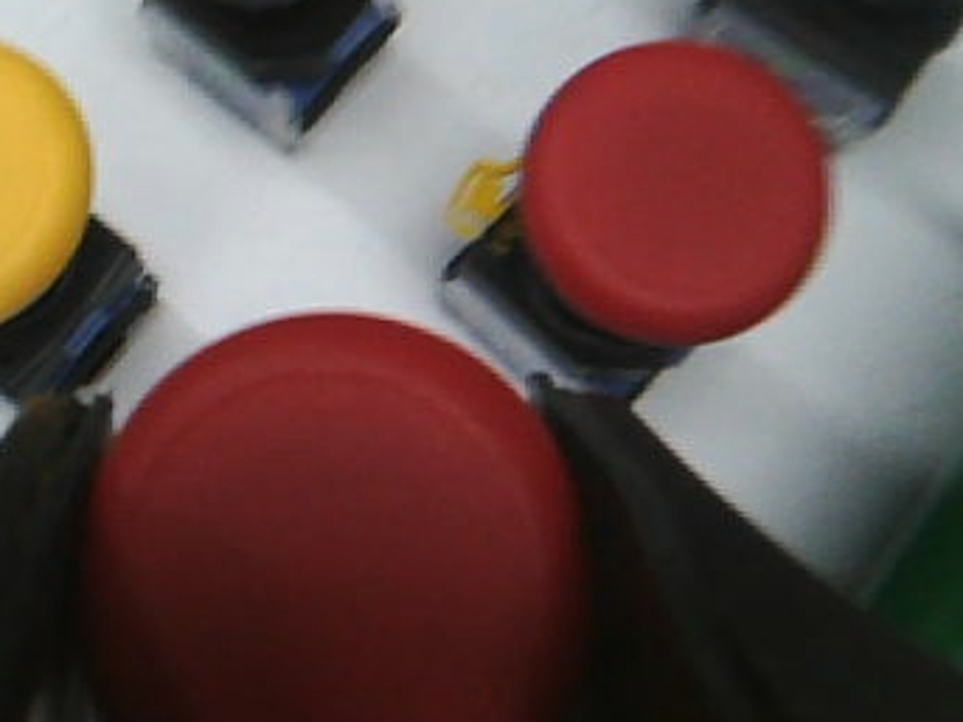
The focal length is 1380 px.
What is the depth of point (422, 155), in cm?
25.0
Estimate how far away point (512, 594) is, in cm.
9.6
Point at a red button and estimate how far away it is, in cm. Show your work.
Location: (332, 571)
Endpoints: (85, 594), (585, 594)
Apparent size = 585 - 85 = 500 px
Physical size ≈ 3.5 cm
Distance = focal length * physical size / apparent size = 1380 * 3.5 / 500 = 9.7 cm
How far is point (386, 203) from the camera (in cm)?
24.7
